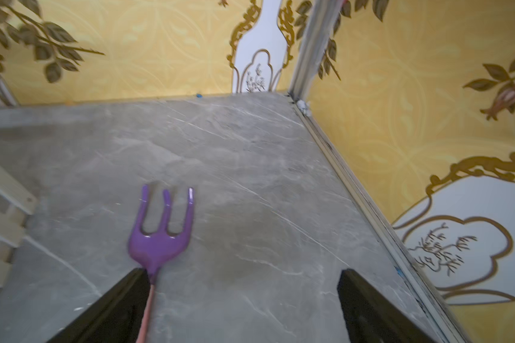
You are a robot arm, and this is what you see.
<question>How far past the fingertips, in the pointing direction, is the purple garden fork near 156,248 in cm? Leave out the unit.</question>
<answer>12</answer>
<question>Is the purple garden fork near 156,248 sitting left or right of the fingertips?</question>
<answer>left</answer>
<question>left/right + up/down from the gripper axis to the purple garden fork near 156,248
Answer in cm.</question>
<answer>left: 10; down: 11</answer>
